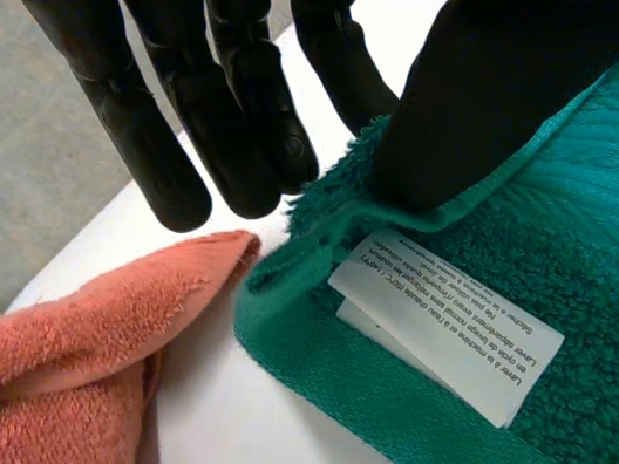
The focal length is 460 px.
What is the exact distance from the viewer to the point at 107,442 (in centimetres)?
16.8

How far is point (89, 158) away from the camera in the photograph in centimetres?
52.7

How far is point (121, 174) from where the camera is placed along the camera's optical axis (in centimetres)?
54.8

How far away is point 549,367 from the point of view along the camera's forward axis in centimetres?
12.7

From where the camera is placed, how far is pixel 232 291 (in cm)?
23.5

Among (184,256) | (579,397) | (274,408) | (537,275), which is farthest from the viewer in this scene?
(184,256)

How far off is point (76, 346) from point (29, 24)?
44.0cm

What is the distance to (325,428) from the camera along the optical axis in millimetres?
158

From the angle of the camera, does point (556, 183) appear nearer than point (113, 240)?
Yes

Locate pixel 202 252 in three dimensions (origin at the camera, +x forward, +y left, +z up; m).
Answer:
(0.212, 0.049, -0.009)

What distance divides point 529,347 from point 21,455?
16.7cm

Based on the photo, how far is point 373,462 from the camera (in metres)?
0.141

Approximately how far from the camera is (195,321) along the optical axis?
0.240 metres

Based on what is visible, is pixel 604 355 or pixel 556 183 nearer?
pixel 604 355

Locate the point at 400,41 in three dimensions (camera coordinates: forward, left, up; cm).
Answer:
(32.1, -6.4, 13.4)

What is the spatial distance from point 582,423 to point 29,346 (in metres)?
0.169

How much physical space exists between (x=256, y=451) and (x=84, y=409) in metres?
0.066

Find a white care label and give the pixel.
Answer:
(446, 326)
